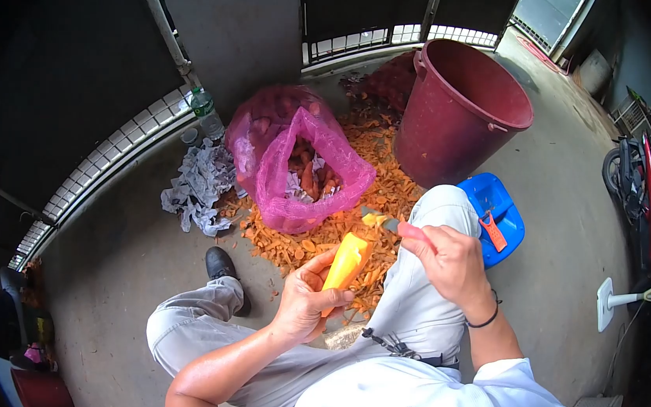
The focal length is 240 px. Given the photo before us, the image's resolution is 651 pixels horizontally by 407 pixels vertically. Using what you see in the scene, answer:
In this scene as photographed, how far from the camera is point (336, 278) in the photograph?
0.305 m

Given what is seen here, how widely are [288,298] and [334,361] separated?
217 mm

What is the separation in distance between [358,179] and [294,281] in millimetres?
516

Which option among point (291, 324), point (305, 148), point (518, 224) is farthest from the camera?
point (305, 148)

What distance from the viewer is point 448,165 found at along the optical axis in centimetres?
78.1

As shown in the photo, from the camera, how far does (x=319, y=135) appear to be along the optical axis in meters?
0.724

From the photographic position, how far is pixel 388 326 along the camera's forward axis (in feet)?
1.366

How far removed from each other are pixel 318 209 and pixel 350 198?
10.4 cm

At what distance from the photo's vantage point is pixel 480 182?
25.17 inches

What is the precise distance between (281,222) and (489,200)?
27.38 inches

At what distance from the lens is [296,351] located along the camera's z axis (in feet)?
1.422

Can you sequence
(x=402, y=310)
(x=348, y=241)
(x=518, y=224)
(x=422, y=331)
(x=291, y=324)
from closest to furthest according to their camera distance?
(x=291, y=324) → (x=348, y=241) → (x=422, y=331) → (x=402, y=310) → (x=518, y=224)

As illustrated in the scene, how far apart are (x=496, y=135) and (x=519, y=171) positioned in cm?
75.9

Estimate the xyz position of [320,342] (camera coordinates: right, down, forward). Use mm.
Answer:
(-16, 365, 559)

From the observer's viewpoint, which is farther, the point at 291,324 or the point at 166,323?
the point at 166,323

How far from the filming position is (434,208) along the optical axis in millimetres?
445

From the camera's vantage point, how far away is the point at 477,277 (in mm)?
260

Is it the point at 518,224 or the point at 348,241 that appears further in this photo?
the point at 518,224

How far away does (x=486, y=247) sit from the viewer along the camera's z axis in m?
0.566

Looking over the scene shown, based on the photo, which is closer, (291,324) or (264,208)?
(291,324)

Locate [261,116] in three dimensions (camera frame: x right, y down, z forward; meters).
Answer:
(-0.233, -0.321, 0.824)

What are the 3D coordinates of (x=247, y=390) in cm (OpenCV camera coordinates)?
(-14.0, 32.3, 31.1)

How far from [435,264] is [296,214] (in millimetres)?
502
